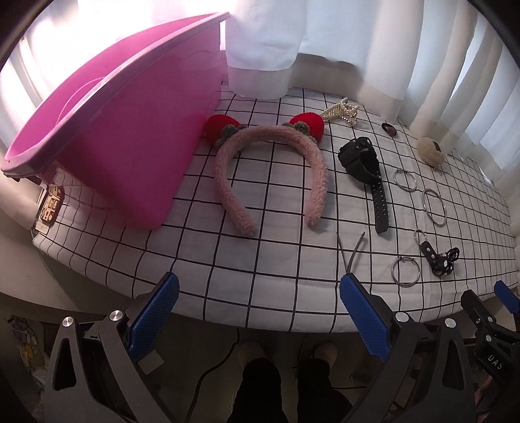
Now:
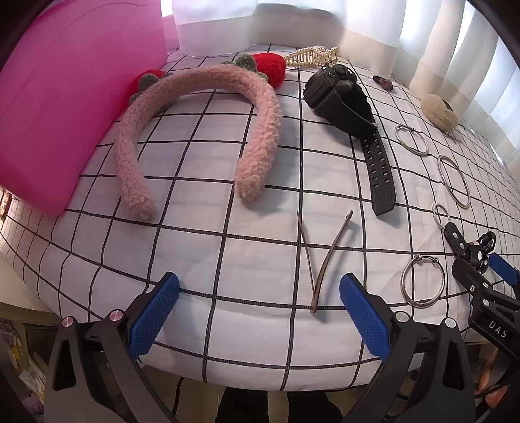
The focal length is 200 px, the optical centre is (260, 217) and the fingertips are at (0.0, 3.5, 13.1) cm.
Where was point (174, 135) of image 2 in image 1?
[254, 177]
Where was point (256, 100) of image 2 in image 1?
[311, 160]
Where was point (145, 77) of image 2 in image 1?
[228, 127]
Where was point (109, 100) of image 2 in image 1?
[192, 138]
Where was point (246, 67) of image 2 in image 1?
[302, 132]
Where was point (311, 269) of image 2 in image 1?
[345, 262]
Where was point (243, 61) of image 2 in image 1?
[301, 127]
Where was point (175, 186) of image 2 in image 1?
[265, 215]
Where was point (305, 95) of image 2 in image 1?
[339, 156]
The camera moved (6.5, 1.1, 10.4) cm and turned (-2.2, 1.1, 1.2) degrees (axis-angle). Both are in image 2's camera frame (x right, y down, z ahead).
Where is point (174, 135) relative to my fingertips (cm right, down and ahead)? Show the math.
Match in image 1: (254, 177)
Lens distortion: too large to triangulate
Depth: about 15.8 cm
Right of the camera: about -7.8 cm
Down from the camera: about -7.4 cm
From the fingertips = (right, down, depth) - fingertips = (-7.8, -7.4, 15.8) - (0.0, 3.5, 13.1) = (-7.8, -10.9, 2.7) cm
Is that point where the fingertips would close? no
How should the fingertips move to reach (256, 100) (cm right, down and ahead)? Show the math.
Match in image 1: (311, 160)
Lens distortion: too large to triangulate
Depth: about 14.8 cm
Right of the camera: about -0.3 cm
Down from the camera: about -9.9 cm
From the fingertips = (right, down, depth) - fingertips = (-0.3, -9.9, 14.8) - (0.0, 3.5, 13.1) = (-0.3, -13.4, 1.7) cm
Is that point where the fingertips would close? no
